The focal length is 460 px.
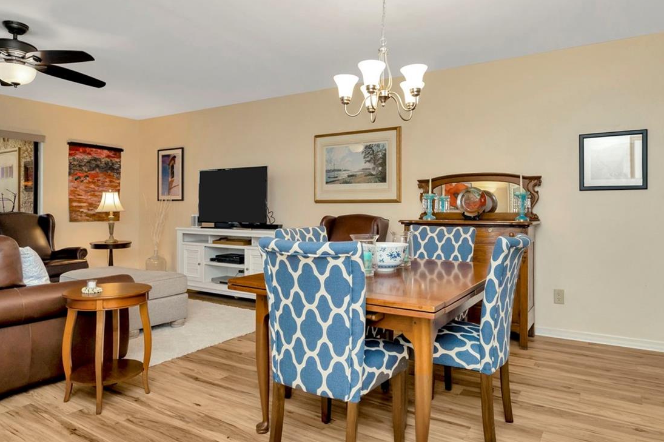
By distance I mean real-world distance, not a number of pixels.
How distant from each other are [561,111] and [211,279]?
430 centimetres

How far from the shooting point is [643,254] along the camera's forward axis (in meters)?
3.57

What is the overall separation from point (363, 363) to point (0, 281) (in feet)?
6.82

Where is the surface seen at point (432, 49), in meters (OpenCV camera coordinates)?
(0.86, -1.46, 3.85)

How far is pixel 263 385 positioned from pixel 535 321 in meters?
2.71

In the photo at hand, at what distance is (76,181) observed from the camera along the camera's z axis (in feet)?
20.4

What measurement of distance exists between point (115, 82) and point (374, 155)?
2.93 metres

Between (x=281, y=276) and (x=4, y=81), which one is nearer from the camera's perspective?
(x=281, y=276)

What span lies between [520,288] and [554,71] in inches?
74.2

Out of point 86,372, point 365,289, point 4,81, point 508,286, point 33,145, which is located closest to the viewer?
point 365,289

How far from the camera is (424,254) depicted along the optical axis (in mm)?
3304

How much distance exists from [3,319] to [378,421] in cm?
205

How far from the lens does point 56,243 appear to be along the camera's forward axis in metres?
5.98

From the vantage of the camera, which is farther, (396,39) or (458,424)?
(396,39)

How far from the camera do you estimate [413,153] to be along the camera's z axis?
15.1 ft

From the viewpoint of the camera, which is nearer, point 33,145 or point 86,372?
point 86,372

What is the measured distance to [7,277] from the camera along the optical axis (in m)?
2.57

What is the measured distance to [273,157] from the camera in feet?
18.5

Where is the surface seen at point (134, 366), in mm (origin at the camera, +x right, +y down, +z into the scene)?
(-1179, 869, 2809)

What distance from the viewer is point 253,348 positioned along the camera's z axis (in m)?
3.62

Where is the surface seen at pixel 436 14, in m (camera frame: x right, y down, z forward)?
(0.74, -1.46, 3.17)

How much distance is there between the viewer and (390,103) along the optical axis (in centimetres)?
471

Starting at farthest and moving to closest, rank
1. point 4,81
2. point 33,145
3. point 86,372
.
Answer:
point 33,145 > point 4,81 > point 86,372
